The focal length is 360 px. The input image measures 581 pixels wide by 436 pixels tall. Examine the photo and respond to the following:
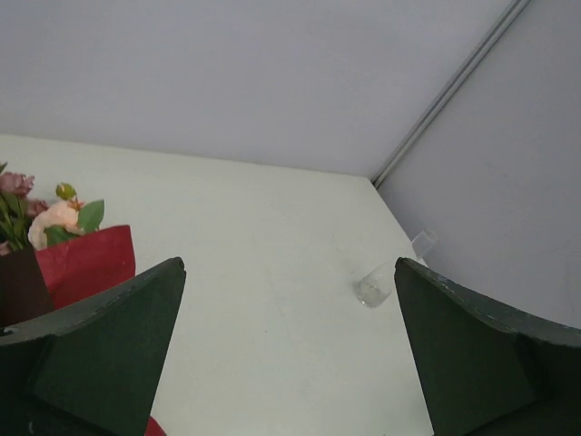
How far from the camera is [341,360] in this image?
65.2 cm

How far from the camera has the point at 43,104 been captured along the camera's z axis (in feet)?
2.147

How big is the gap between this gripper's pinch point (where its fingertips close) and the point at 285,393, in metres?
0.481

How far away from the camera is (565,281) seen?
0.757 metres

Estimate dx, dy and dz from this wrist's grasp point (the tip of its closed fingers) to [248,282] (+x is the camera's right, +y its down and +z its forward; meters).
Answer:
(-0.068, 0.091, 0.522)

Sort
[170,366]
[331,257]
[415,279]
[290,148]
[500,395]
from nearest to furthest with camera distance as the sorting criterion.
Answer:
[500,395], [415,279], [170,366], [331,257], [290,148]

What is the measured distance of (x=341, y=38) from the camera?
2.474 feet

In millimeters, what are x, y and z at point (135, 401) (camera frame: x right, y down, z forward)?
(-44, 52, 106)

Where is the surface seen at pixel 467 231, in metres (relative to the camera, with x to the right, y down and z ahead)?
(0.478, 0.017, 0.937)

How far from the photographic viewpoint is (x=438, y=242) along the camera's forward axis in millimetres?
1006

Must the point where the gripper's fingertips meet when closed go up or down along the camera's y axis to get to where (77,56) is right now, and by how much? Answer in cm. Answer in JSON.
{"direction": "up", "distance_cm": 30.2}

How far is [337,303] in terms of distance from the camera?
2.420ft

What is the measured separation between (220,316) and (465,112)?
2.694 ft

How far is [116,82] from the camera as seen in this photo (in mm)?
665

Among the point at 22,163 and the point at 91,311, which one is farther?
the point at 22,163

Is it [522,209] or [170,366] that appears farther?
[522,209]

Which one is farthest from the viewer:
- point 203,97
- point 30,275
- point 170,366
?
point 203,97

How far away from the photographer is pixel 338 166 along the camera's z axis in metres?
1.083

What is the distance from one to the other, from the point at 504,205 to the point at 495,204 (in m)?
0.022

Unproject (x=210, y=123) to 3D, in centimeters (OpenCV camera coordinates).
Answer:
(-16.9, -22.7, 80.8)

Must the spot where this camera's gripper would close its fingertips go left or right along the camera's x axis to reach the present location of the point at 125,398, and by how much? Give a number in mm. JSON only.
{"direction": "left", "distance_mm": 43}

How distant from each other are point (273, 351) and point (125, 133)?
53.2cm

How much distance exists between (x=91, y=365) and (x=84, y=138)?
2.531 feet

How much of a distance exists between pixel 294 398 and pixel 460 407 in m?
0.523

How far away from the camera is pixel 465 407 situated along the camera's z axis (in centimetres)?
9.1

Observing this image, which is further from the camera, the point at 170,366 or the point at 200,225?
the point at 200,225

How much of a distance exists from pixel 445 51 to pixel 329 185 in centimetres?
44.4
